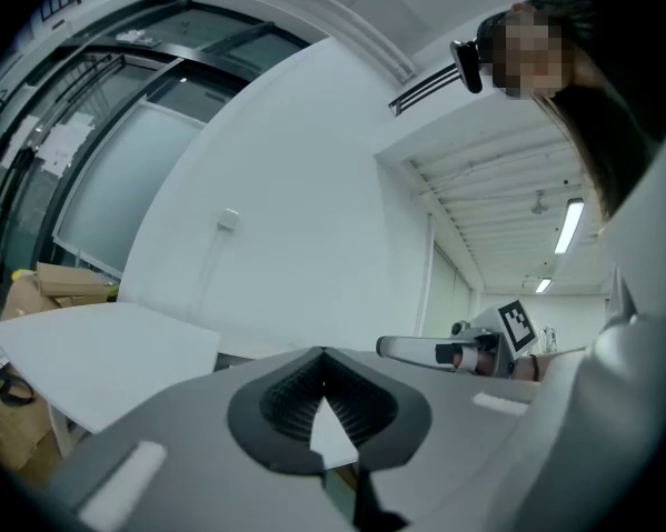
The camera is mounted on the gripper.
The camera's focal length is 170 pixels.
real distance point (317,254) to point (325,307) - 32.0 centimeters
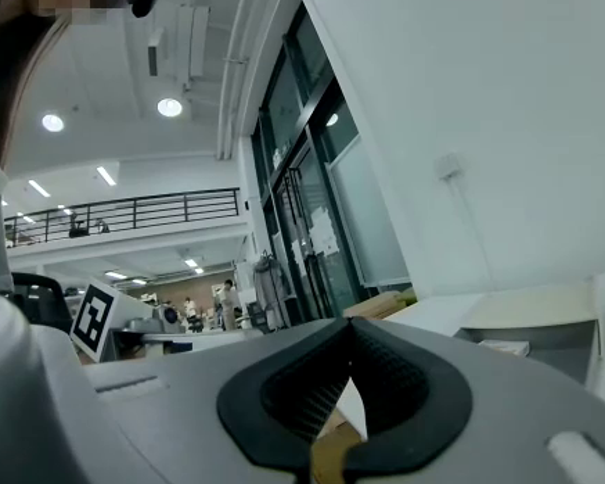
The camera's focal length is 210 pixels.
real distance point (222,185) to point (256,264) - 252.7 centimeters
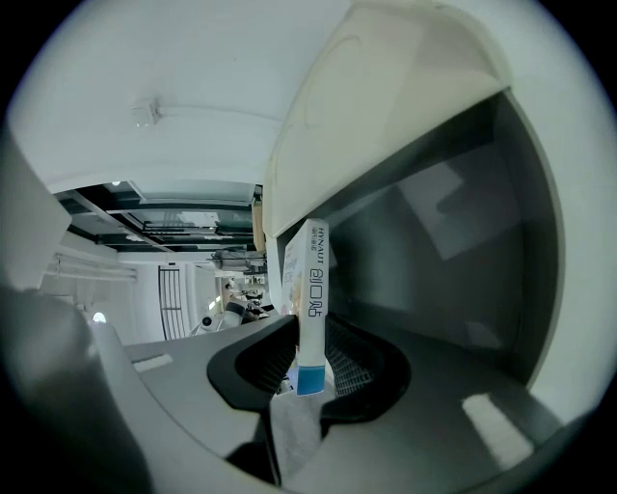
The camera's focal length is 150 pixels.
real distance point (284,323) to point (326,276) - 4.5 centimeters
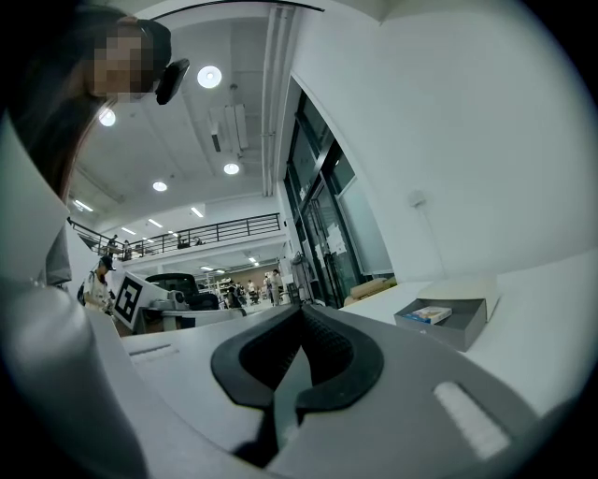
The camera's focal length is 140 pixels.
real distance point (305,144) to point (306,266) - 301.1 centimeters
